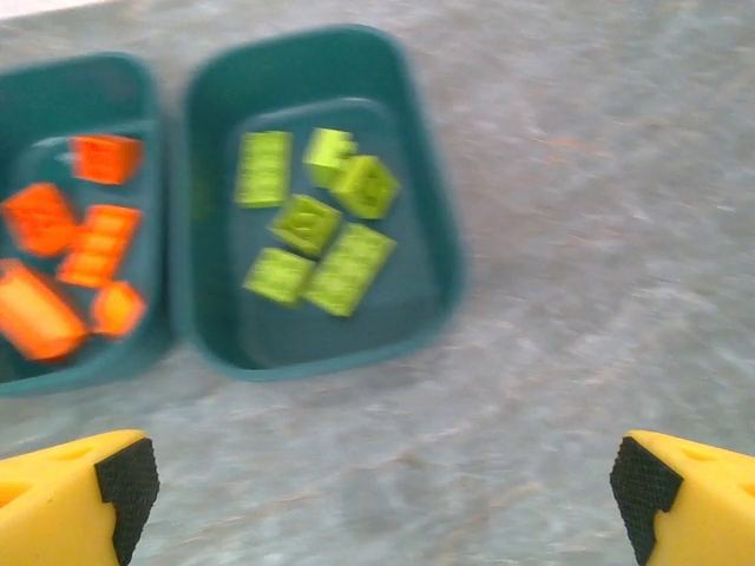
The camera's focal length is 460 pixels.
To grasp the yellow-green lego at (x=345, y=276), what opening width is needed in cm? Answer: The yellow-green lego at (x=345, y=276) is approximately 3.6 cm in width.
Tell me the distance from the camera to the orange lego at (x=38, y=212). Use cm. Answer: The distance between the lens and the orange lego at (x=38, y=212) is 33.9 cm.
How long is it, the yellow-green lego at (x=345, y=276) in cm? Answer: Lengthwise, the yellow-green lego at (x=345, y=276) comes in at around 6.5 cm.
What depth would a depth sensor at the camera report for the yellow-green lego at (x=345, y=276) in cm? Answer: The yellow-green lego at (x=345, y=276) appears at a camera distance of 31.3 cm.
